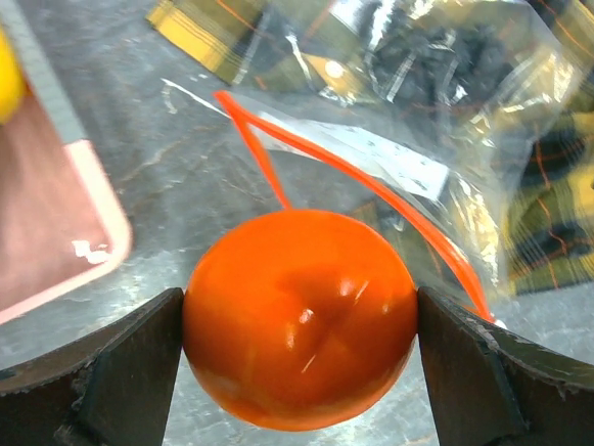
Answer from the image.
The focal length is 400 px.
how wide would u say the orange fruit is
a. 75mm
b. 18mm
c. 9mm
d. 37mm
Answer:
a
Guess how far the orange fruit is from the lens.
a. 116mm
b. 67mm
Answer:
a
